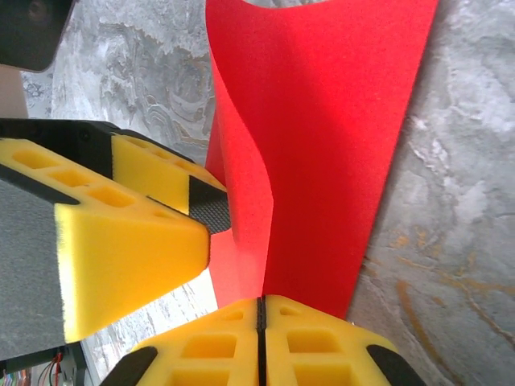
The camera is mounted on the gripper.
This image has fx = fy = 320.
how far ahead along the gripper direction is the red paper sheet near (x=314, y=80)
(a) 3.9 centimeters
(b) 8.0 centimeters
a
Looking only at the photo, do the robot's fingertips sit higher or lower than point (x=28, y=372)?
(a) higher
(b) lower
a
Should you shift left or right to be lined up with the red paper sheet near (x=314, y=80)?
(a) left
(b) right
b
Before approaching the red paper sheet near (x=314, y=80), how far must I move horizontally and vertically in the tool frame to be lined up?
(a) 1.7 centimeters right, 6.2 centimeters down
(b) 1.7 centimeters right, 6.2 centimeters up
b
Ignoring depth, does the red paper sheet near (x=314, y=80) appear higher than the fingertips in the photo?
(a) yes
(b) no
a
